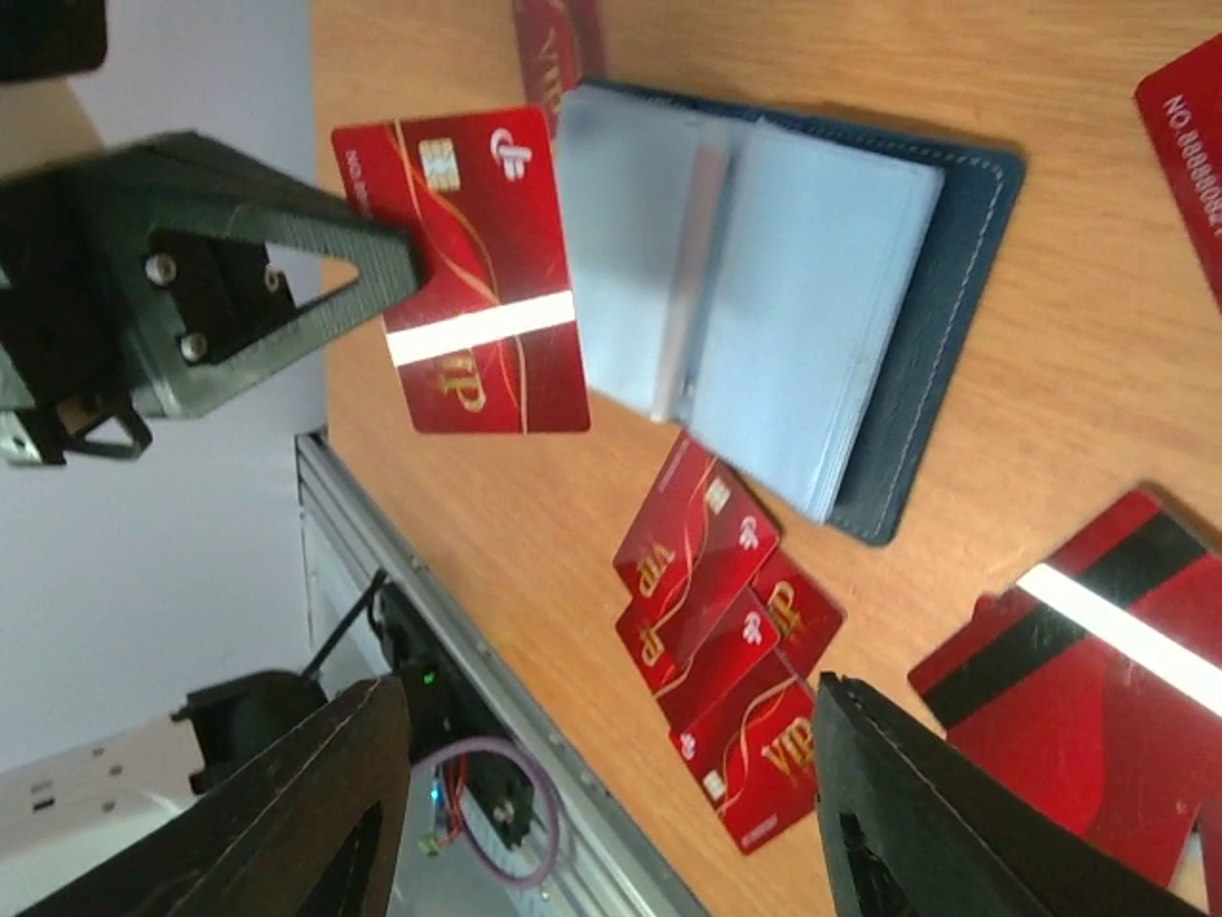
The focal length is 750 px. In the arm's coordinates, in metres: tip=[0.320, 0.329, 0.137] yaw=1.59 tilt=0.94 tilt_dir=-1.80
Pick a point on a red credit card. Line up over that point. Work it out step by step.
Red credit card: pixel (485, 352)
Where the gripper would land: (1063, 518)
Offset right in the image ~ -0.111 m
Offset up in the image ~ 0.033 m
Image right, in the arm's axes = (cos(yaw), sin(yaw)) = (cos(1.59), sin(1.59)) = (-0.019, 1.000)
Image up, in the arm's axes = (-sin(yaw), cos(yaw)) = (-1.000, -0.019)
Move = offset right * image right + offset up * image up = -0.111 * (-0.019, 1.000) + 0.033 * (-1.000, -0.019) = (-0.031, -0.112) m
Target = tip + move = (0.320, 0.329) + (-0.031, -0.112) = (0.289, 0.217) m
Distance to move = sqrt((-0.031)**2 + (-0.112)**2) = 0.116 m
Already lined up (within 0.02 m)? 0.116 >= 0.02, so no
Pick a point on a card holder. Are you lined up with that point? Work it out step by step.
Card holder: pixel (982, 176)
Where the gripper would land: (1063, 518)
Offset right in the image ~ -0.024 m
Offset up in the image ~ 0.074 m
Image right, in the arm's axes = (cos(yaw), sin(yaw)) = (cos(1.59), sin(1.59)) = (-0.019, 1.000)
Image up, in the arm's axes = (-sin(yaw), cos(yaw)) = (-1.000, -0.019)
Move = offset right * image right + offset up * image up = -0.024 * (-0.019, 1.000) + 0.074 * (-1.000, -0.019) = (-0.074, -0.025) m
Target = tip + move = (0.320, 0.329) + (-0.074, -0.025) = (0.246, 0.304) m
Distance to move = sqrt((-0.074)**2 + (-0.025)**2) = 0.078 m
Lined up (within 0.02 m)? 0.078 >= 0.02, so no
